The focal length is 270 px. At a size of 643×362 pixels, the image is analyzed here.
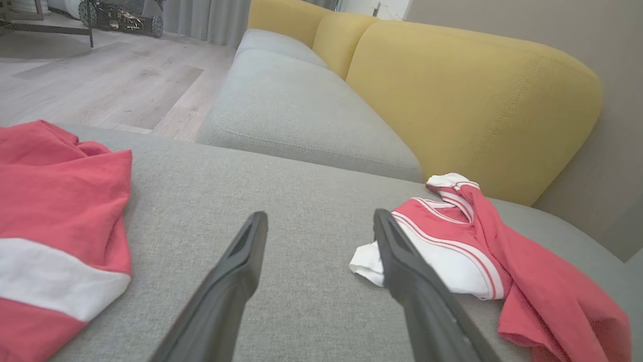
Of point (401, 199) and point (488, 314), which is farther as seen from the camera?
point (401, 199)

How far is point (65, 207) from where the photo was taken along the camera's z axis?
0.187m

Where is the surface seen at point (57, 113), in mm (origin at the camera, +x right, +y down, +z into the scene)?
(-1044, -270, 1024)

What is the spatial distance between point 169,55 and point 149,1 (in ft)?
2.823

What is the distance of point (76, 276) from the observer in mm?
155

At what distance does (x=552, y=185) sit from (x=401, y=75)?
1.925 feet

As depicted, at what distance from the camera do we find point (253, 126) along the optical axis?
0.578 metres

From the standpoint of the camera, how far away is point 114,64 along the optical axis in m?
1.675

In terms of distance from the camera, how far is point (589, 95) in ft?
1.931

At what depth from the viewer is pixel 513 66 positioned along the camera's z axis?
1.928ft

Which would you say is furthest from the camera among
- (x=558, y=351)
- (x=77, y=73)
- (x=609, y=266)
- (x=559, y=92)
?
(x=77, y=73)

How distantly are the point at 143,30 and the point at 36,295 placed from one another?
3258 mm

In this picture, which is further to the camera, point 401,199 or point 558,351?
point 401,199

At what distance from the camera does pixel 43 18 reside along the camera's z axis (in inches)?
82.76

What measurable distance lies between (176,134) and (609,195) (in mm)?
1427

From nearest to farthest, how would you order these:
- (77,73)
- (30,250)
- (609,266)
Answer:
1. (30,250)
2. (609,266)
3. (77,73)

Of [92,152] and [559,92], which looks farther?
[559,92]

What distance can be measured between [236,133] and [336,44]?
150.8cm

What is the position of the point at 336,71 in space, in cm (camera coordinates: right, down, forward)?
(9.4, -67.0, 168.9)

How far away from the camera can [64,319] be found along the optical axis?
0.467 feet

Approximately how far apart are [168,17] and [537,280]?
153.10 inches

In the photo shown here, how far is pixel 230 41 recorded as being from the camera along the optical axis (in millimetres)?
3292

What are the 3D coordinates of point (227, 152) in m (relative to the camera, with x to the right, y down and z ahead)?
(-0.142, -0.042, 0.407)
